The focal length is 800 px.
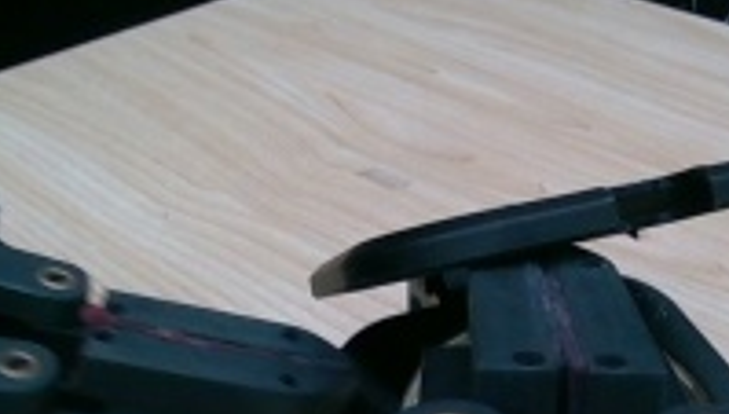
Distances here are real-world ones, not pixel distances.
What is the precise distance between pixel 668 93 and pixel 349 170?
182mm

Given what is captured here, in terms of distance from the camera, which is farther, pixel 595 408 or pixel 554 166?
pixel 554 166

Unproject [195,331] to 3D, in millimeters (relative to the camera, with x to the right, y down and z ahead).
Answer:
(-26, 20, 127)

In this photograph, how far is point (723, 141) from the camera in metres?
0.37

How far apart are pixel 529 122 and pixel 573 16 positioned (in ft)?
0.48

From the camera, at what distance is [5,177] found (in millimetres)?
375

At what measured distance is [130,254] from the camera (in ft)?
1.06

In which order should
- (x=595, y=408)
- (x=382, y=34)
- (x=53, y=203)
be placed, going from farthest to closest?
(x=382, y=34), (x=53, y=203), (x=595, y=408)

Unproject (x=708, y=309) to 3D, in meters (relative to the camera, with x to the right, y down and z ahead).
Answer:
(0.125, 0.037, 0.275)

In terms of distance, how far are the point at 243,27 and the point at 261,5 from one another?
34 millimetres

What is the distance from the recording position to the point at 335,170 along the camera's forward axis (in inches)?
14.43

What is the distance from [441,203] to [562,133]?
0.279 ft

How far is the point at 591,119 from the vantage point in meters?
0.40

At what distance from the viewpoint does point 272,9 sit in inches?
20.89

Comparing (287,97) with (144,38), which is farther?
(144,38)

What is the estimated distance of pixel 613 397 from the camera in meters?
0.07

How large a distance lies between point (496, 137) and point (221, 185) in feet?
0.43

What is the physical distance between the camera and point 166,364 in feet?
0.38

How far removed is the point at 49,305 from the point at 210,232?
0.21 m

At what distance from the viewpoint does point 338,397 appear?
12.3 centimetres

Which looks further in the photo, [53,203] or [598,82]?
[598,82]

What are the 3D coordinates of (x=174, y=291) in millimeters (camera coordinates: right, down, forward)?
(-69, 32, 302)

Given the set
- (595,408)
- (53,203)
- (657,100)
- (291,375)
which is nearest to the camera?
(595,408)
